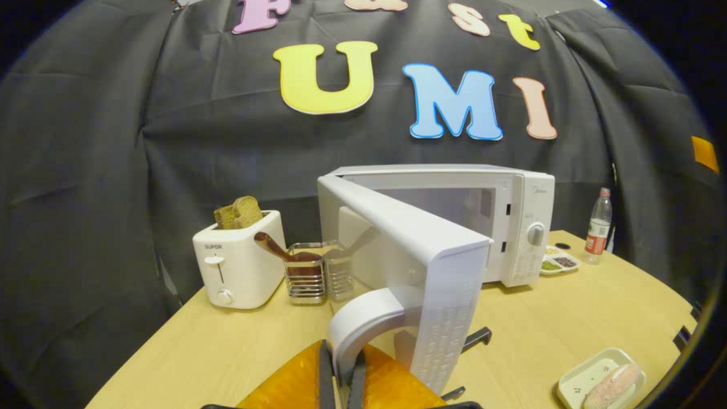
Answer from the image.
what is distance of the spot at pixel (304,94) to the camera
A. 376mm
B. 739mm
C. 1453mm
B.
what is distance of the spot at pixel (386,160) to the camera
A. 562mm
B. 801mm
B.
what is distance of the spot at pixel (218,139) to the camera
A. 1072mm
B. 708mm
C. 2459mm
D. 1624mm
B.
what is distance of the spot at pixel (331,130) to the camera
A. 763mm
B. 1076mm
A.
